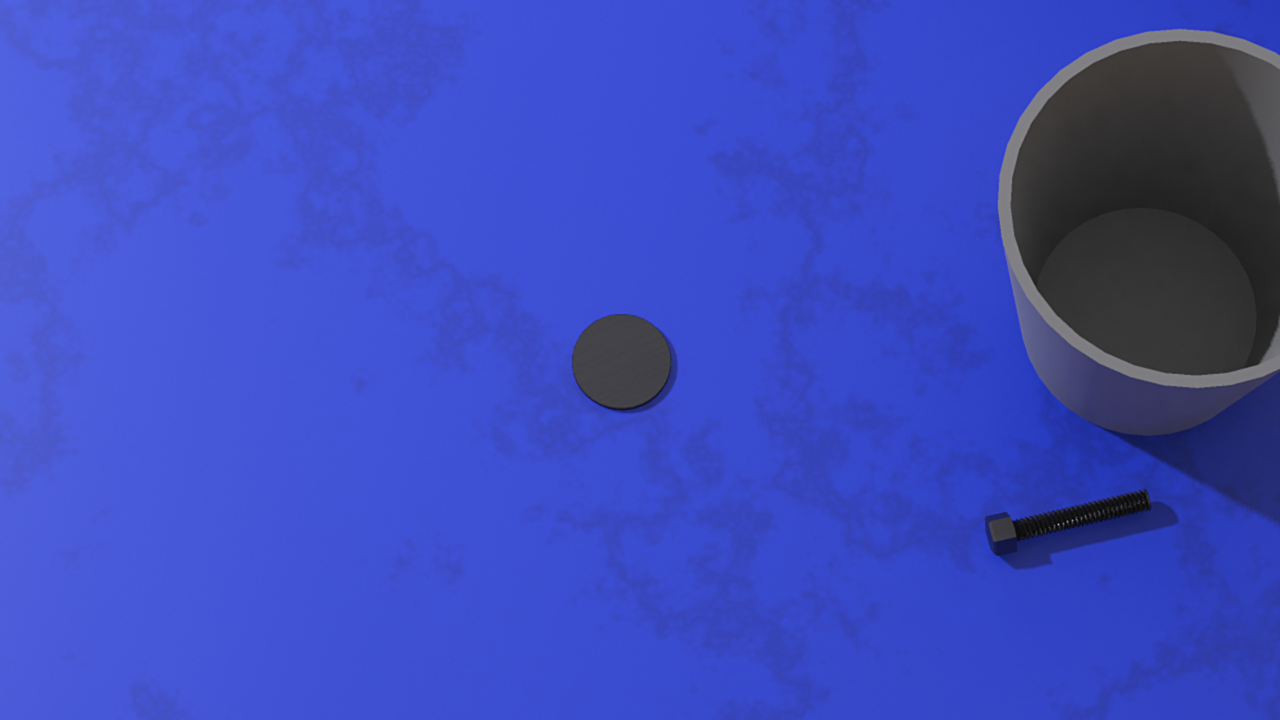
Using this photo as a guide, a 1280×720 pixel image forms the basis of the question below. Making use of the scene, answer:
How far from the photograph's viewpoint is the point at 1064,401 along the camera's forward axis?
3.368ft

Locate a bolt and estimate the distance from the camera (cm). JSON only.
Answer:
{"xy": [1058, 520], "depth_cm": 101.5}

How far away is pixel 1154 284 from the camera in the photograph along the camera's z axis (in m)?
1.04

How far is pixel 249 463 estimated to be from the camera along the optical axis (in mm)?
1025

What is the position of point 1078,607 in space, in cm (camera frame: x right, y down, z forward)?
(11.1, 6.3, 101.5)

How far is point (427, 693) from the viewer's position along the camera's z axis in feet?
3.31

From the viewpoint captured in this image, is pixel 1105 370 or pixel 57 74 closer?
pixel 1105 370

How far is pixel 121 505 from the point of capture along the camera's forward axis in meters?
1.02

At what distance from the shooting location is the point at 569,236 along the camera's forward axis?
3.427 feet

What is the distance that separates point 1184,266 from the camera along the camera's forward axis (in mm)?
1039

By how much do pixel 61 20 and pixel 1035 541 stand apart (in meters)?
0.29

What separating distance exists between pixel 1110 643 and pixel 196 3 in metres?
0.29

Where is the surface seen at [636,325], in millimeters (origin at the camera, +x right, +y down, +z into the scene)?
(-1, -9, 1035)

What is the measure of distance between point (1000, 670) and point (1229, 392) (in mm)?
99

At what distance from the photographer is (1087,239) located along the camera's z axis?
40.99 inches

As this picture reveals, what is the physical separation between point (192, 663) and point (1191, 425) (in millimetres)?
260

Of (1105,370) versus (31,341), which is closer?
(1105,370)
